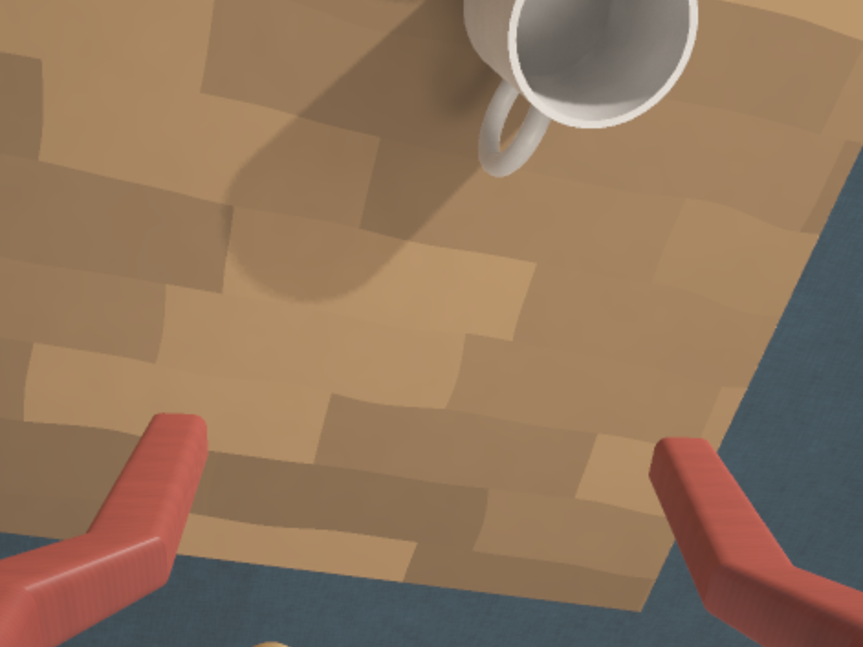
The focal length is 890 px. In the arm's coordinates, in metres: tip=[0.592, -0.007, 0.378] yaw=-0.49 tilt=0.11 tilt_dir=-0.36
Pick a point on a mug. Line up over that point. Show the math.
Mug: pixel (576, 28)
Where the gripper would land: (332, 68)
Error right in the picture ≈ 0.115 m
Error up in the picture ≈ 0.023 m
Picture right, in the arm's axes = (cos(yaw), sin(yaw)) = (cos(-0.49), sin(-0.49)) = (0.882, -0.471)
Picture up, in the arm's axes = (-sin(yaw), cos(yaw)) = (0.471, 0.882)
Move = error right * picture right + error up * picture up = 0.115 * (0.882, -0.471) + 0.023 * (0.471, 0.882) = (0.112, -0.034) m
New position = tip + move = (0.592, -0.007) + (0.112, -0.034) = (0.704, -0.041) m
Distance to move = sqrt(0.112^2 + (-0.034)^2) = 0.117 m
Lined up to begin with (within 0.02 m)? 0.117 >= 0.02, so no
